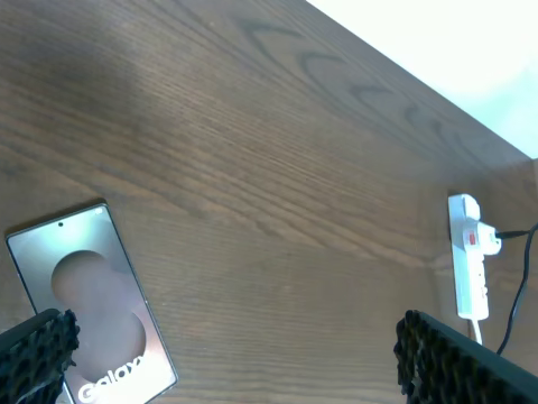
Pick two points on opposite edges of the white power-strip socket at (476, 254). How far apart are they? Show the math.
Actual size ~ 20.1 cm
Edge pixels: (471, 197), (482, 318)
Size in the image = sqrt((482 - 471)**2 + (318 - 197)**2) = 121 px
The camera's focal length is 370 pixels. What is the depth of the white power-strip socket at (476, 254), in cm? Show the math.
Distance from the camera = focal length * actual size / size in the image = 370 * 20.1 / 121 = 61.5 cm
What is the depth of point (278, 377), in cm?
37.1
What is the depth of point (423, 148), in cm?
62.5
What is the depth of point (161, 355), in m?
0.300
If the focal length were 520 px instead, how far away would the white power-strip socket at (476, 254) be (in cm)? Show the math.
Distance from the camera = focal length * actual size / size in the image = 520 * 20.1 / 121 = 86.4 cm
